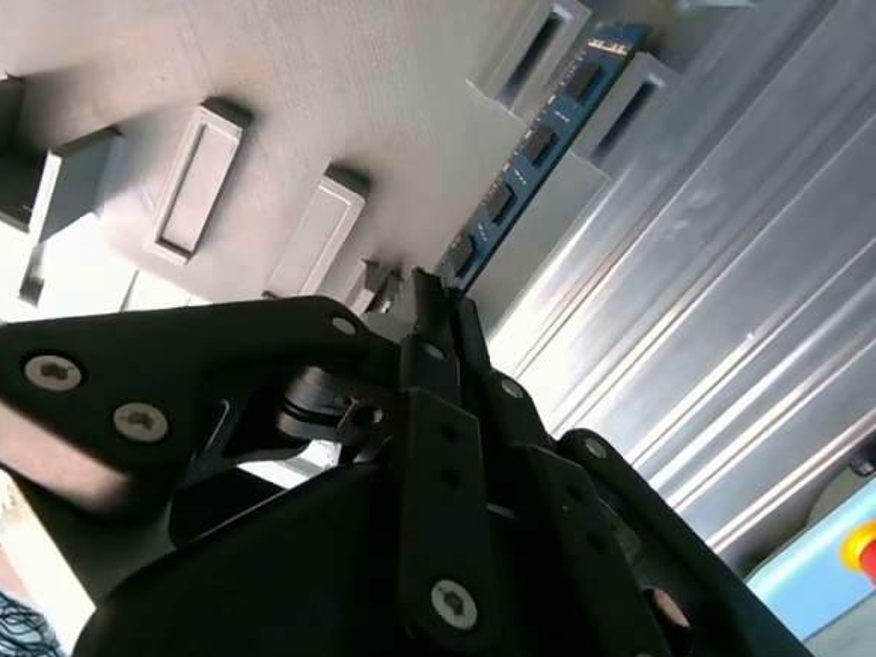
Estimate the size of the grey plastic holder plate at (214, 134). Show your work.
Physical size ≈ 6.1 cm
Edges: (163, 256), (227, 103)
Apparent size = √((227 − 163)² + (256 − 103)²) = 166 px
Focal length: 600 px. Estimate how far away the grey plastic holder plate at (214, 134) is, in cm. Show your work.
Distance = focal length × physical size ÷ apparent size = 600 × 6.1 ÷ 166 = 22.0 cm
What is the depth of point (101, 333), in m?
0.09
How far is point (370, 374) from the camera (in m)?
0.12
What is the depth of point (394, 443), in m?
0.09
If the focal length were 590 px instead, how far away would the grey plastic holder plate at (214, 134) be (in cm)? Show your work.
Distance = focal length × physical size ÷ apparent size = 590 × 6.1 ÷ 166 = 21.7 cm
